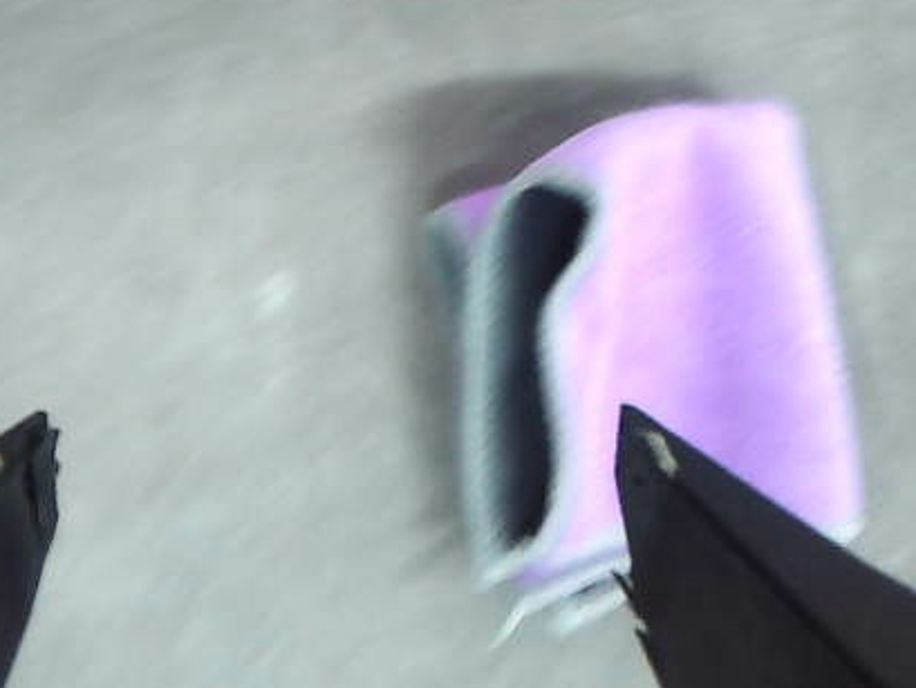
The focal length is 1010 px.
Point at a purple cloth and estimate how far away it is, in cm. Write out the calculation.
Pixel: (684, 310)
Edges: (465, 383), (833, 309)
Apparent size = √((833 − 465)² + (383 − 309)²) = 375 px
Real size ≈ 11.0 cm
Distance = focal length × real size ÷ apparent size = 1010 × 11.0 ÷ 375 = 29.6 cm
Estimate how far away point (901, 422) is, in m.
0.339
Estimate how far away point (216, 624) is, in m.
0.271
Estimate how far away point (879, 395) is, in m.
0.337
